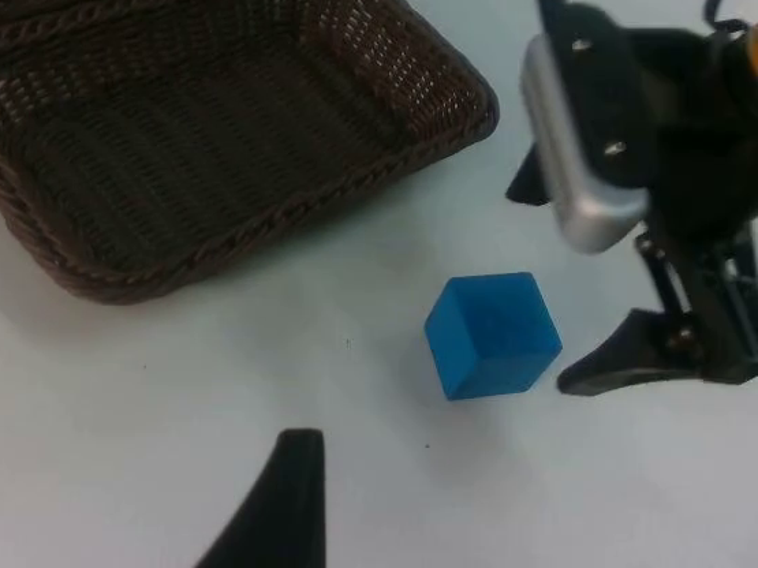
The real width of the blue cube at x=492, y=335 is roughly 2.7 in.
